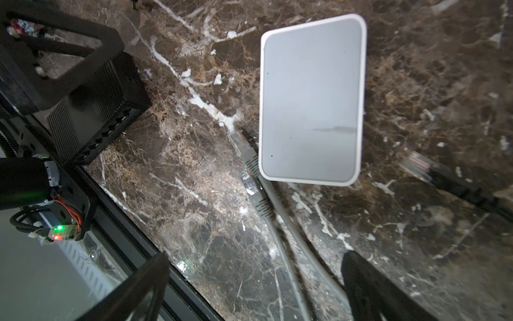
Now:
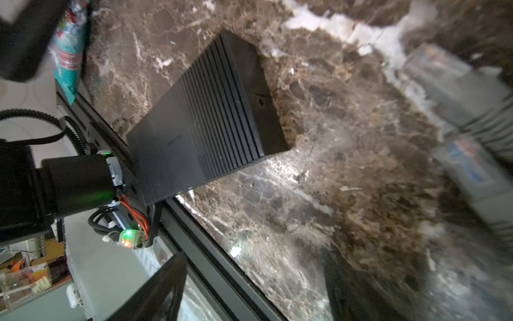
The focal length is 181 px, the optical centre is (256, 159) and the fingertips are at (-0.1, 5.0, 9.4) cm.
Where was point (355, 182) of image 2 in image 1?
[217, 187]
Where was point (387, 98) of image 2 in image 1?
[229, 148]
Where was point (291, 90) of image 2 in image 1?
[190, 135]
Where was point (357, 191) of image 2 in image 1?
[217, 192]
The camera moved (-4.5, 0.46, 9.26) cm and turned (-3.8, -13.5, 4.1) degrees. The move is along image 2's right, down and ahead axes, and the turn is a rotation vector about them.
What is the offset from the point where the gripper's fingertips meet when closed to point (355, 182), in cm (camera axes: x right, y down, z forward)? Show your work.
Match in image 1: (217, 187)
Lens distortion: small
With the camera's turn undone = (217, 187) rotated by (3.8, 13.5, -4.1) degrees = (262, 175)
Shift in x = 262 − 355 = -93 px
Pixels from centre = 262 − 256 = 6 px
Depth = (focal length × move right − pixels from centre × move ahead) / shift = (181 × (-4.5) − 6 × 9.26) / (-93) = (-814.5 − 55.56) / (-93) = -870.06 / (-93) = 9.4 cm
Right of the camera = (x − centre x) × depth / focal length = (355 − 256) × 9.4 / 181 = 5.1 cm
Down from the camera = (y − centre y) × depth / focal length = (182 − 159) × 9.4 / 181 = 1.2 cm
Offset = (right, down, depth) − fingertips = (5.1, 1.2, 9.4) − (-0.1, 5.0, 9.4) = (5.2, -3.8, 0.0) cm
Between the fingers? no
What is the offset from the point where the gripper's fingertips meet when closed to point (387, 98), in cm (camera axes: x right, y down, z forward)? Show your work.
Match in image 1: (229, 148)
Lens distortion: small
With the camera's turn undone = (229, 148) rotated by (3.8, 13.5, -4.1) degrees = (271, 136)
Shift in x = 271 − 387 = -116 px
Pixels from centre = 271 − 256 = 15 px
Depth = (focal length × move right − pixels from centre × move ahead) / shift = (181 × (-4.5) − 15 × 9.26) / (-116) = (-814.5 − 138.9) / (-116) = -953.4 / (-116) = 8.2 cm
Right of the camera ≈ 6.0 cm
Down from the camera ≈ -2.6 cm
Offset = (right, down, depth) − fingertips = (6.0, -2.6, 8.2) − (-0.1, 5.0, 9.4) = (6.1, -7.6, -1.2) cm
Between the fingers? no
